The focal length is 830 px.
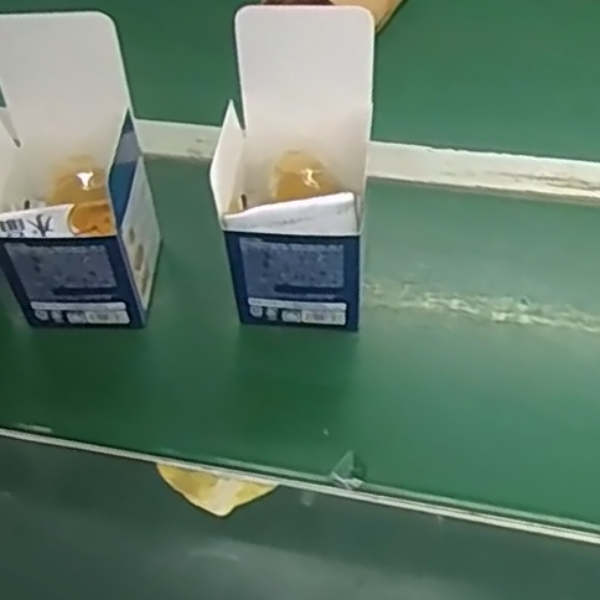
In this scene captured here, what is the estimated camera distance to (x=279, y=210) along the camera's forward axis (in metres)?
0.48

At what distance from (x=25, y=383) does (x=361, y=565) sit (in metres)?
0.28

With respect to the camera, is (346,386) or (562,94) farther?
(562,94)

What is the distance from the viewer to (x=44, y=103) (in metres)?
0.51

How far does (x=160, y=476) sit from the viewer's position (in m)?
0.48

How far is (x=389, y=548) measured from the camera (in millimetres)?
458

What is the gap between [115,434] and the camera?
59.6cm

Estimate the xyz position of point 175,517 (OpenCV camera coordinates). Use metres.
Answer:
(-0.070, 0.121, 0.467)

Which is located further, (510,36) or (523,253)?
(510,36)

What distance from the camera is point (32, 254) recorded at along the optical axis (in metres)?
0.51

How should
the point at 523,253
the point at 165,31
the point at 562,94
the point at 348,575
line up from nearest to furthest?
1. the point at 348,575
2. the point at 523,253
3. the point at 562,94
4. the point at 165,31

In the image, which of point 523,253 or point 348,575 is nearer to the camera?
point 348,575

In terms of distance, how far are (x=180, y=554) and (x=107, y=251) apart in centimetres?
18.2

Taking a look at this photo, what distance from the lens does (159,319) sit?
57.6cm

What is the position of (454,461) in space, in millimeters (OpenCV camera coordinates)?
(103, 108, 568)

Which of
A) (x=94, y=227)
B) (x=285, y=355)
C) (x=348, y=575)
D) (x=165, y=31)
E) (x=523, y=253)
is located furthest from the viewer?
(x=165, y=31)

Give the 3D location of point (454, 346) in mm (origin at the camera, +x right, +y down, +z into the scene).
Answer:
(102, 31, 558)

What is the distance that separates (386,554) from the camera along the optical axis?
17.98 inches

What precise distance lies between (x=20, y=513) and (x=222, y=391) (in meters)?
0.16

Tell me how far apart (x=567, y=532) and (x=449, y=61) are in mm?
473

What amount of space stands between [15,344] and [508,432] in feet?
1.12

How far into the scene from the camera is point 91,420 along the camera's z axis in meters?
0.59

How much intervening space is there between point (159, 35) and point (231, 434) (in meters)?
0.59
